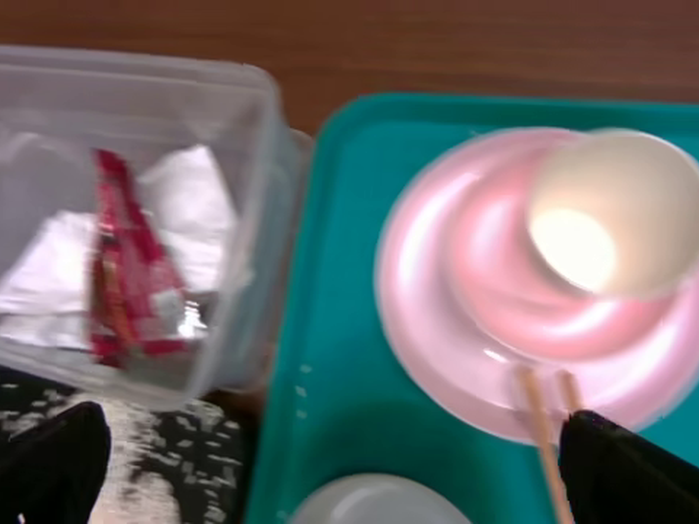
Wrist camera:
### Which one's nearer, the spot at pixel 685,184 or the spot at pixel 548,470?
The spot at pixel 685,184

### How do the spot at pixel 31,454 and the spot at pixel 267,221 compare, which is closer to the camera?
The spot at pixel 31,454

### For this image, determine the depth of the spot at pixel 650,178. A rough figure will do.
21 cm

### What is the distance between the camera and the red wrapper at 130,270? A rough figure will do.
29 cm

